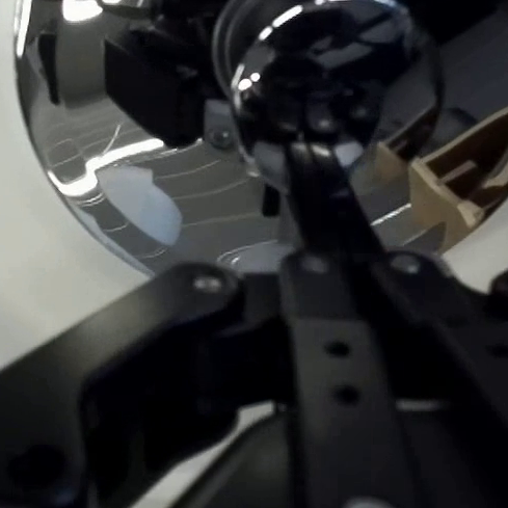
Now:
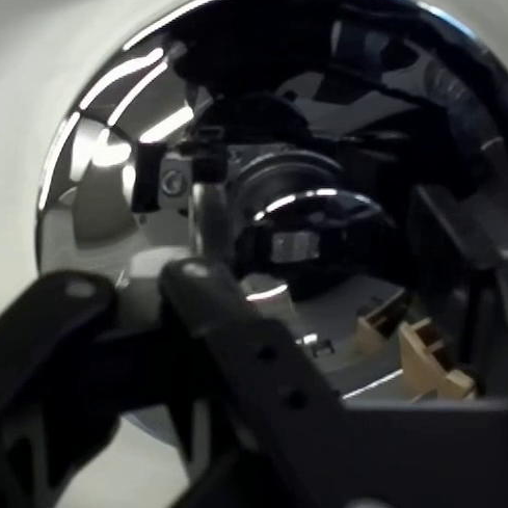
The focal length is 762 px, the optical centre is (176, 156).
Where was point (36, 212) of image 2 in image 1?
[16, 62]
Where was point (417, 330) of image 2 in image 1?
[429, 163]
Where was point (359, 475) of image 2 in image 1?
on the gripper
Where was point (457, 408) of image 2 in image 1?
on the gripper
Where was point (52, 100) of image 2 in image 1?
out of view
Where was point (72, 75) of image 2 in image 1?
out of view
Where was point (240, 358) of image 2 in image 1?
on the gripper
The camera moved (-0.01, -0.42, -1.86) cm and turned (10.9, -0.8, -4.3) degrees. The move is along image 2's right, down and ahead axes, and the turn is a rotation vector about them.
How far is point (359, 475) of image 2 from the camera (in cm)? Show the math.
Match in image 1: it moves with the camera, so can't triangulate
Estimated depth ~ 7.4 cm
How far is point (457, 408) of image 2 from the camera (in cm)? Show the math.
Match in image 1: it moves with the camera, so can't triangulate
Estimated depth ~ 9.7 cm
